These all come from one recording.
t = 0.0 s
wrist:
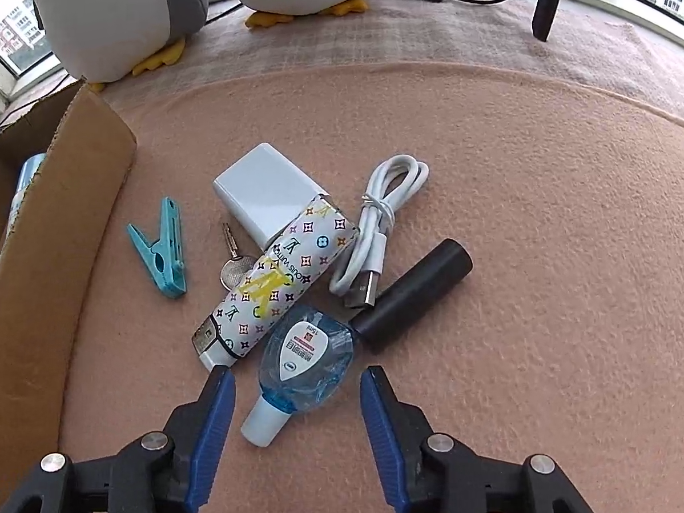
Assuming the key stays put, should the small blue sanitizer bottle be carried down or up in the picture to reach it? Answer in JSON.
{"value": "up"}
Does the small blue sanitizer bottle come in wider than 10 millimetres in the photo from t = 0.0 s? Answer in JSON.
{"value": true}
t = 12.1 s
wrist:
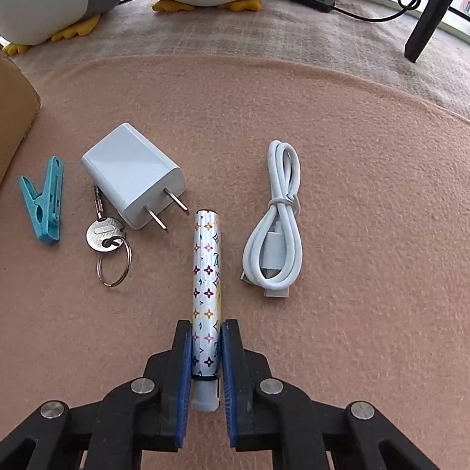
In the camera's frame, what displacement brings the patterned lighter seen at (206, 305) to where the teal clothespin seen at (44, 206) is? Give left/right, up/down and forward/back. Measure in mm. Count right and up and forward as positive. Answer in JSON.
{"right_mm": -91, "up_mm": 47, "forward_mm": 30}
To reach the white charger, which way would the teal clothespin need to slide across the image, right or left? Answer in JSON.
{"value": "right"}
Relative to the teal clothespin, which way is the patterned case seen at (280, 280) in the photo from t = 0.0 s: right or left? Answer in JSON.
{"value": "right"}
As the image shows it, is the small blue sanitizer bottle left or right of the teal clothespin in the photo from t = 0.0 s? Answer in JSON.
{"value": "right"}
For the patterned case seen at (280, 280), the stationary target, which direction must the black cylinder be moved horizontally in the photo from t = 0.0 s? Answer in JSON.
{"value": "left"}
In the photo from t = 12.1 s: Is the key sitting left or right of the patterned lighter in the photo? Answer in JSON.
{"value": "left"}
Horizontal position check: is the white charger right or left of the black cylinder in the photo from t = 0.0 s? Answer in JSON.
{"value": "left"}
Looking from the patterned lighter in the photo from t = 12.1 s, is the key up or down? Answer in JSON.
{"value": "up"}
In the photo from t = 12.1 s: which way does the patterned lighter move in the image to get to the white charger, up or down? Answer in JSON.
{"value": "up"}
